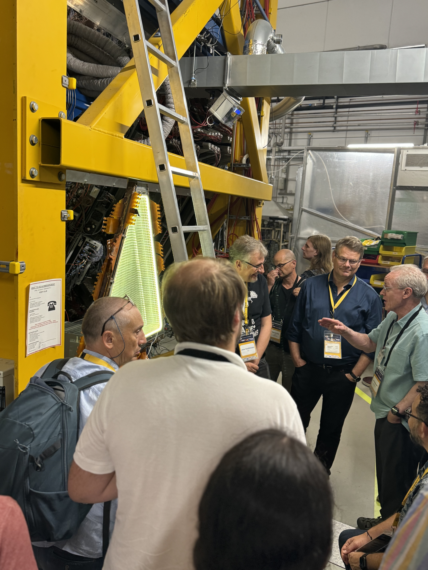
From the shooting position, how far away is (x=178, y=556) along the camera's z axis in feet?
3.01

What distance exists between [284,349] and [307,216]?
420 centimetres

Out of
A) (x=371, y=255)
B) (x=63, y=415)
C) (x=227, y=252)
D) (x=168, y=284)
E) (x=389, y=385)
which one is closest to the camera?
(x=168, y=284)

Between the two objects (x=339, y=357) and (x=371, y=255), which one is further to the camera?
(x=371, y=255)

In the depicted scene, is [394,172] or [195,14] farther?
[394,172]

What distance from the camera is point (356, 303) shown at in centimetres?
290

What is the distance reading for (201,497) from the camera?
752 millimetres

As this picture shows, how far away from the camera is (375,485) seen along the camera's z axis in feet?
10.3

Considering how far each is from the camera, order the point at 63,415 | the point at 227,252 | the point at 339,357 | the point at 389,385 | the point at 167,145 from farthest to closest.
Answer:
1. the point at 227,252
2. the point at 167,145
3. the point at 339,357
4. the point at 389,385
5. the point at 63,415

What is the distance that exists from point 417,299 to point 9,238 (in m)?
2.18

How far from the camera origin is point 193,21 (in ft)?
8.46

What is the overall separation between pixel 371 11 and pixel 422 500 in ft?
36.7

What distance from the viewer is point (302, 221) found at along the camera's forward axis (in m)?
7.19

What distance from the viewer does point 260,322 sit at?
3096 mm

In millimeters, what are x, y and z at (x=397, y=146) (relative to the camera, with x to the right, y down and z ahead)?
(2963, -2241, 6445)

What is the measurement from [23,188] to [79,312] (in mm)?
2159

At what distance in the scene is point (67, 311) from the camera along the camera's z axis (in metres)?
3.43

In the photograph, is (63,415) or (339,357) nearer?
(63,415)

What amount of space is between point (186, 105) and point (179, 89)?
0.21 metres

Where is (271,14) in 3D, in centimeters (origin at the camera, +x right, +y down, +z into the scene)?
(63, -300, 442)

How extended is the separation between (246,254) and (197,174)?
2.47 feet

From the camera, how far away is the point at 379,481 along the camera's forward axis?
2.56m

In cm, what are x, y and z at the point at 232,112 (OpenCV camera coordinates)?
(15, -140, 324)
